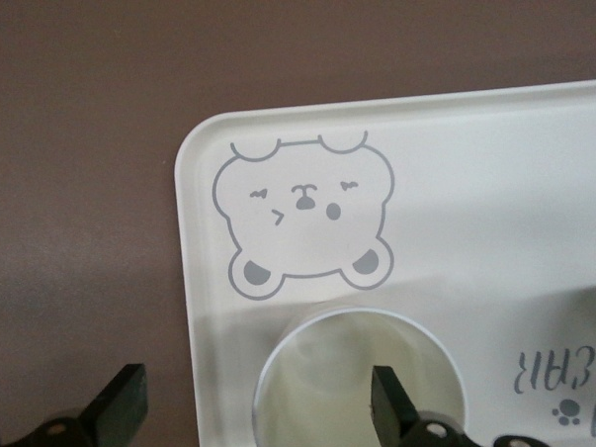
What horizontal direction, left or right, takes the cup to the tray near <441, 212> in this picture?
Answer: Right
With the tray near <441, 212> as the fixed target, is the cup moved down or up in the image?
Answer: Up
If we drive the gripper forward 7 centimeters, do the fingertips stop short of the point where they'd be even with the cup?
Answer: No
